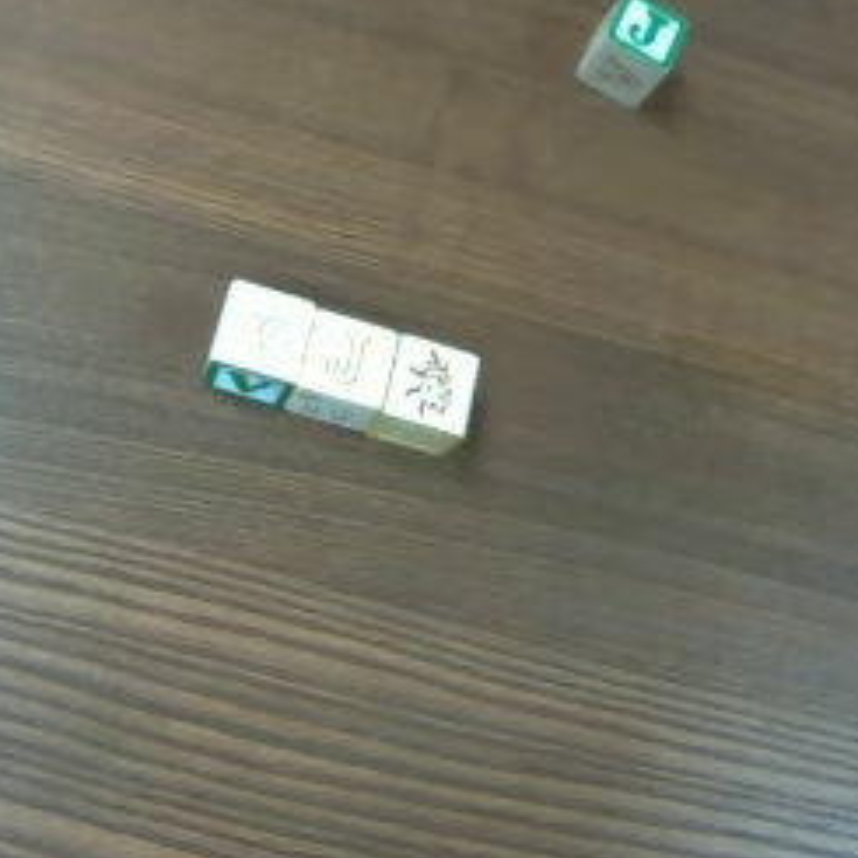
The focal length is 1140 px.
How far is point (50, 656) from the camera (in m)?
0.361
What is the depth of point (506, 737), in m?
0.390
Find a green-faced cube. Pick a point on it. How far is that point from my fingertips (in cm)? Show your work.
Where the fingertips would meet: pixel (372, 801), depth ≈ 9.5 cm
Green-faced cube: pixel (632, 57), depth ≈ 45.9 cm
Forward = object depth - fingertip depth = 45.9 - 9.5 = 36.4 cm
Right of the fingertips ≈ 10.1 cm
Down from the fingertips ≈ -17.2 cm
Straight-line distance = √(forward² + right² + down²) = √(36.4² + 10.1² + (-17.2)²) = 41.5 cm
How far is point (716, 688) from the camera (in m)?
0.414
